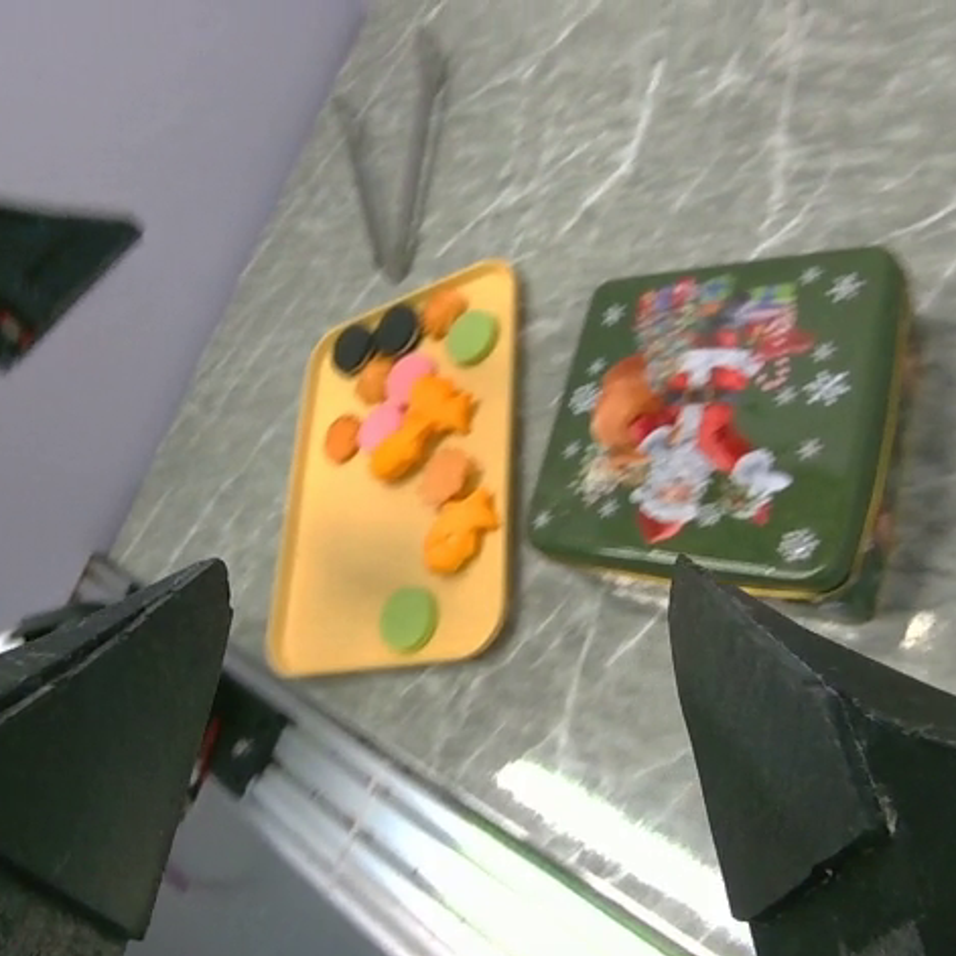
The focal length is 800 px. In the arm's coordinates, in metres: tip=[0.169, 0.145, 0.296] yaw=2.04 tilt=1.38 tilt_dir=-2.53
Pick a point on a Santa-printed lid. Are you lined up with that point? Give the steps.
Santa-printed lid: pixel (725, 427)
Spot straight below the gripper: (860, 754)
Gap right in the picture: about -0.015 m
Gap up in the picture: about 0.145 m
Picture right, in the arm's axes = (cos(yaw), sin(yaw)) = (cos(2.04), sin(2.04)) = (-0.452, 0.892)
Picture up, in the arm's axes = (-sin(yaw), cos(yaw)) = (-0.892, -0.452)
Move = gap right * picture right + gap up * picture up = -0.015 * (-0.452, 0.892) + 0.145 * (-0.892, -0.452) = (-0.123, -0.079) m
New position = tip + move = (0.169, 0.145) + (-0.123, -0.079) = (0.046, 0.066) m
Length of the move = sqrt((-0.123)^2 + (-0.079)^2) = 0.146 m
Lined up (within 0.02 m)? 0.146 >= 0.02, so no
